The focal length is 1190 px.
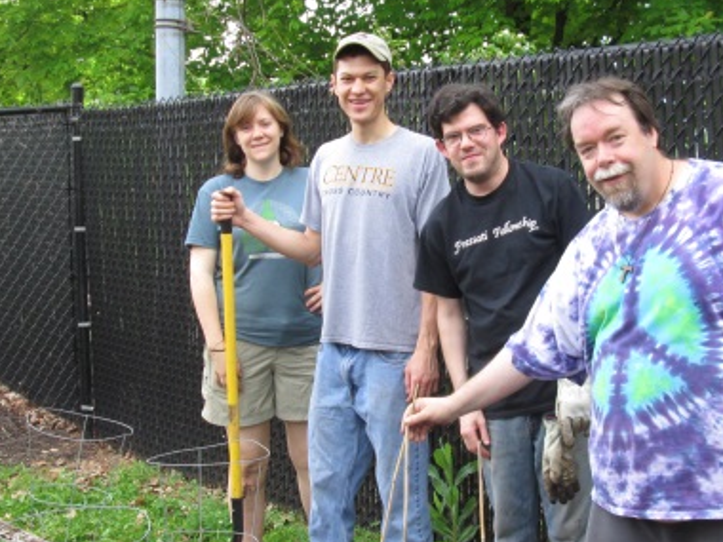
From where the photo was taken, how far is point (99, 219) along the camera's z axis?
290 inches

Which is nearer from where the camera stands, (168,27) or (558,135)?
(558,135)

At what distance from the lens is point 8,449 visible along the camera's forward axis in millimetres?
7375

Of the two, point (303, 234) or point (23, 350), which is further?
point (23, 350)

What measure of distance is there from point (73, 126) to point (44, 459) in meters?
2.06

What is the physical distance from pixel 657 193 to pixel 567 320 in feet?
1.32

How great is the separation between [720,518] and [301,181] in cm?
237

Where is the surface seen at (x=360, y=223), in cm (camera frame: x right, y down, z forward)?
(0, -16, 407)

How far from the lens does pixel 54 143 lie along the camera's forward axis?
25.1 ft

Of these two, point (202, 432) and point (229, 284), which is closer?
point (229, 284)

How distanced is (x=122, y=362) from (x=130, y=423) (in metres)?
0.37

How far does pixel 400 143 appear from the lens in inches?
160

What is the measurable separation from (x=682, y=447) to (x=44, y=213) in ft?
19.5

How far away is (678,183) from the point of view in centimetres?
269

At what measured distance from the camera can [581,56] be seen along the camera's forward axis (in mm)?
4408

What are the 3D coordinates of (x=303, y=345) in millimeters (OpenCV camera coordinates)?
(-225, 290, 4649)

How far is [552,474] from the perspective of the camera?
3.37 m

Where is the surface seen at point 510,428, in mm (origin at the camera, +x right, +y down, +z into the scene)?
(464, 490, 3676)

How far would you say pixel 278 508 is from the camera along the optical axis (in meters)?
6.03

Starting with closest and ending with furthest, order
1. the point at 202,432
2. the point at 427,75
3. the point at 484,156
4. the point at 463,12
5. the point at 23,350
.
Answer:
the point at 484,156 < the point at 427,75 < the point at 202,432 < the point at 23,350 < the point at 463,12

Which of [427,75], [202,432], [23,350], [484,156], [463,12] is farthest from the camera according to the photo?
[463,12]

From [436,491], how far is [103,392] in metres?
3.07

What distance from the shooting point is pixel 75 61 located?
13.5 metres
